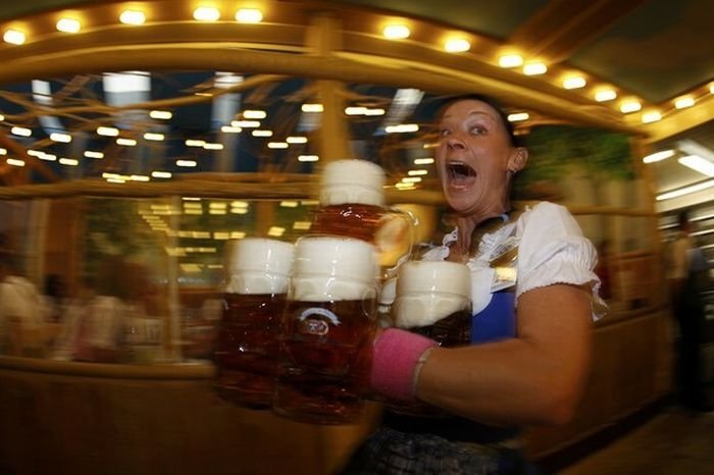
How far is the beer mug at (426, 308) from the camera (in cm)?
95.4
